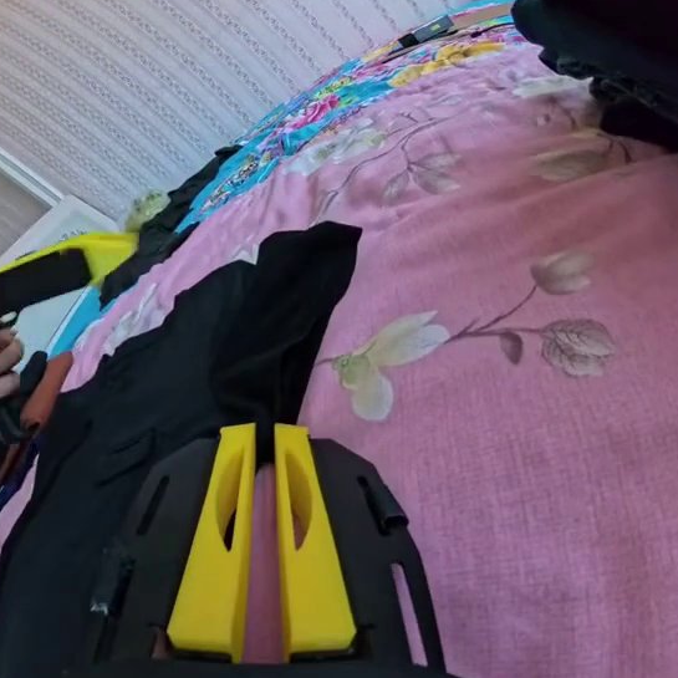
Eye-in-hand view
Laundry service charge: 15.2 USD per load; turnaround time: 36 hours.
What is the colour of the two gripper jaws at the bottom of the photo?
Yellow
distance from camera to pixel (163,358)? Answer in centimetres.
Around 33.9 centimetres.
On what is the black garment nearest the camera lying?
A floral fabric cover
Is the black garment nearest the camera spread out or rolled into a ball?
Spread out
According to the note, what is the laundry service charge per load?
The laundry service charge is 15.2 USD per load.
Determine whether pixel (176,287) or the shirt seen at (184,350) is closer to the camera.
The shirt seen at (184,350), it seems.
